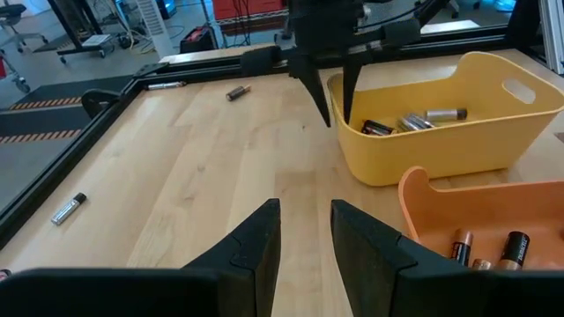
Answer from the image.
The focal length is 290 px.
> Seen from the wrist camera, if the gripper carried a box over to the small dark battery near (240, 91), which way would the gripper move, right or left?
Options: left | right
left
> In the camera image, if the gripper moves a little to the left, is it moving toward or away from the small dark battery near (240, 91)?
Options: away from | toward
toward
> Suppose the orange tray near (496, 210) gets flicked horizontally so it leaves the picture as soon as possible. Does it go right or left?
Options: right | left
right
